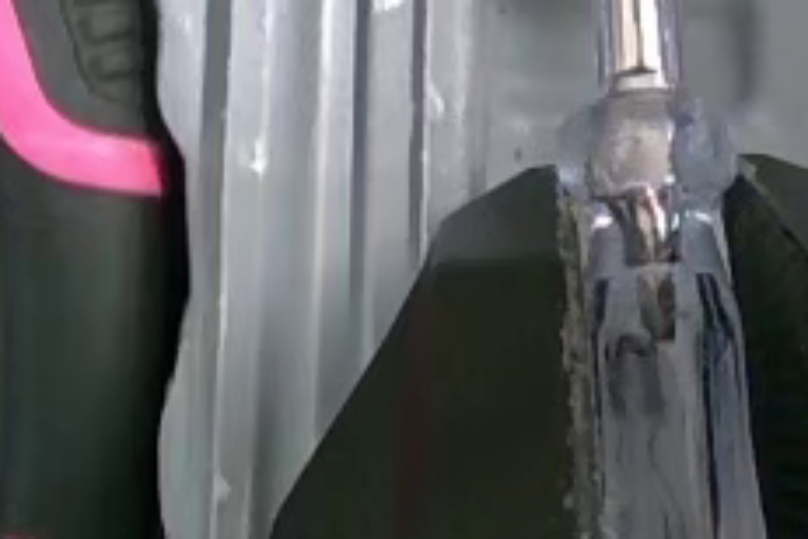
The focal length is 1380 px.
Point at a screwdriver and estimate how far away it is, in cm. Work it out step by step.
Location: (648, 148)
Opposite edges: (559, 176), (737, 158)
Apparent size = √((737 − 559)² + (176 − 158)²) = 179 px
True size ≈ 1.2 cm
Distance from the camera = focal length × true size / apparent size = 1380 × 1.2 / 179 = 9.3 cm
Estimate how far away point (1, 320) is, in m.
0.105
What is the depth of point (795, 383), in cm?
7.7
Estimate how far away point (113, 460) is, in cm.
10.3
